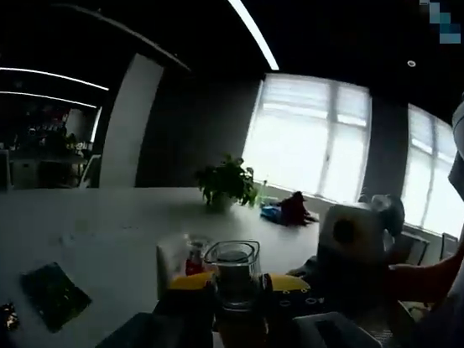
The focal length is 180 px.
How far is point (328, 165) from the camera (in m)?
2.26
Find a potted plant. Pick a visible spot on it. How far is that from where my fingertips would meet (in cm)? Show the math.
Where the fingertips would meet: at (236, 261), depth ≈ 12.4 cm
Potted plant: at (225, 184), depth ≈ 102.1 cm
Forward = object depth − fingertip depth = 102.1 − 12.4 = 89.7 cm
Right of the fingertips ≈ -8.0 cm
Down from the fingertips ≈ -9.6 cm
Straight-line distance = √(forward² + right² + down²) = √(89.7² + (-8.0)² + (-9.6)²) = 90.6 cm
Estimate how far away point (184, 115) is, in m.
3.02
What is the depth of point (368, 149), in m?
1.97
